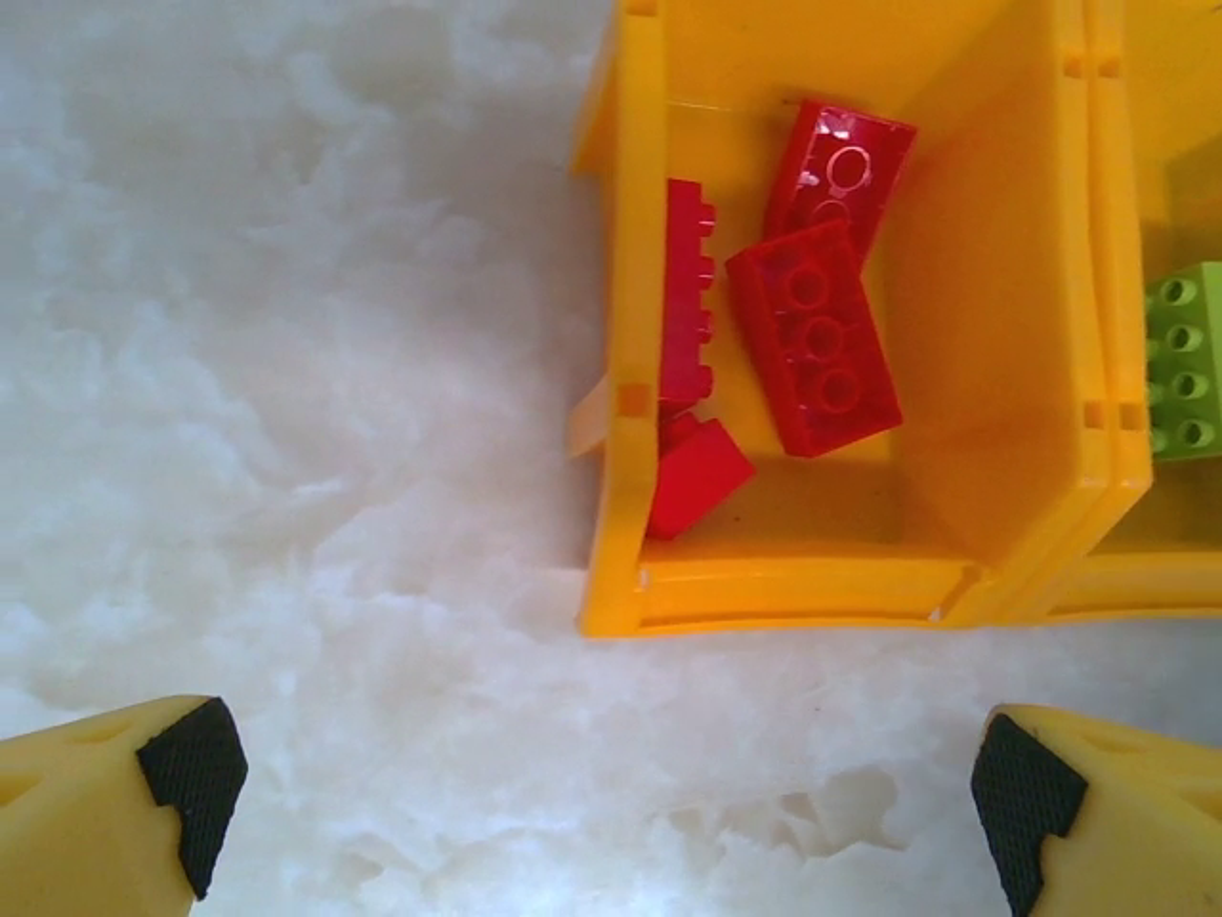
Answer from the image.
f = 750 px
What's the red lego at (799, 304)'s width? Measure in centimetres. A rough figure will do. 4 centimetres or so.
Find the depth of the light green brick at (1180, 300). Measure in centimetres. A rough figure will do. 25 centimetres.
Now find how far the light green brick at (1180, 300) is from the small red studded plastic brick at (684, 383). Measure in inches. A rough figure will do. Roughly 7 inches.
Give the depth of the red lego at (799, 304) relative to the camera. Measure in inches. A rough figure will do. 9 inches, roughly.
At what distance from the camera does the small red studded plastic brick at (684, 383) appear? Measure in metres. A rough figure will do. 0.20 metres.
